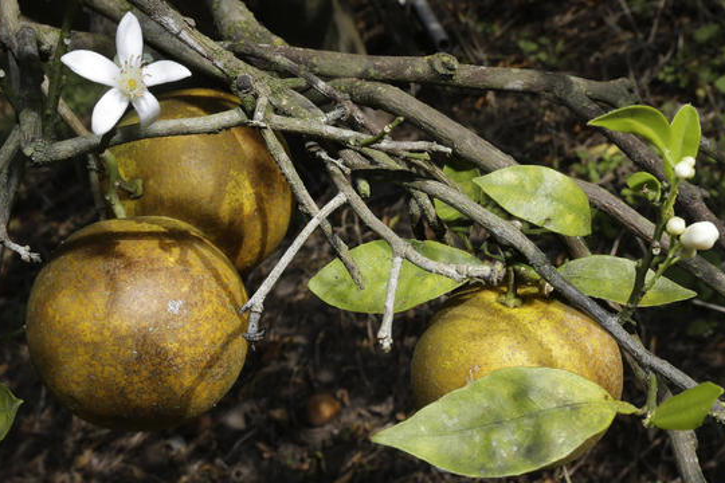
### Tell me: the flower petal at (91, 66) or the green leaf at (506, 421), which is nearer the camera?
the green leaf

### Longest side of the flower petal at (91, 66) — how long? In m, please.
0.019 meters

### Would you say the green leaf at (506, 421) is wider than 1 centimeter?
yes

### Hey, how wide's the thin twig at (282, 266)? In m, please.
0.003 meters

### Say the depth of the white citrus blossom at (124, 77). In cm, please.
29.6 centimeters

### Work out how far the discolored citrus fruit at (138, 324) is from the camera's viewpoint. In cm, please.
30.7 centimeters

